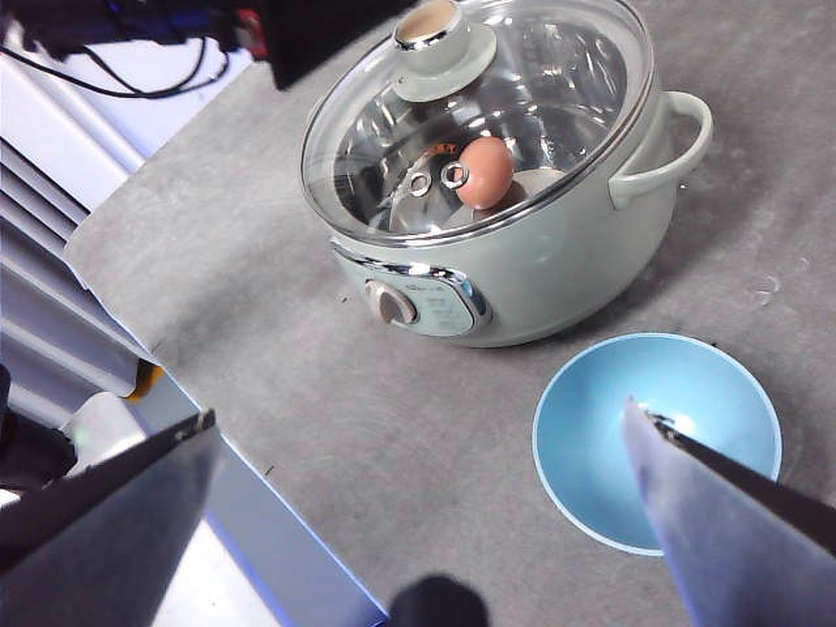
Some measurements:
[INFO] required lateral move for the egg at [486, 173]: right
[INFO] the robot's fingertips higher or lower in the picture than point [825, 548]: higher
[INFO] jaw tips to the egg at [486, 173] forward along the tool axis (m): 0.31
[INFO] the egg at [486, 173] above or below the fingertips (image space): above
